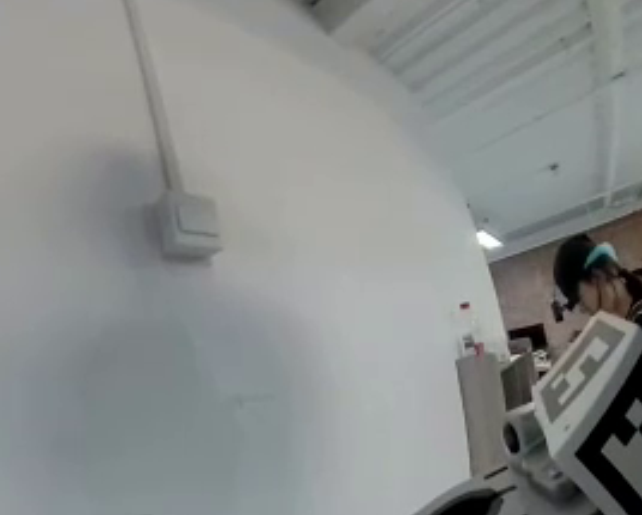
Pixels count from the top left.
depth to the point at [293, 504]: 50.3 cm
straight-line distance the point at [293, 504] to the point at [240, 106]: 78.0 cm
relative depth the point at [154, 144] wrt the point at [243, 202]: -11.0 cm
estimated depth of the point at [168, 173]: 54.0 cm
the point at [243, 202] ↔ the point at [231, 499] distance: 49.2 cm
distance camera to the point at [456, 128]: 298.6 cm
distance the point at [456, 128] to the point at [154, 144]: 288.2 cm
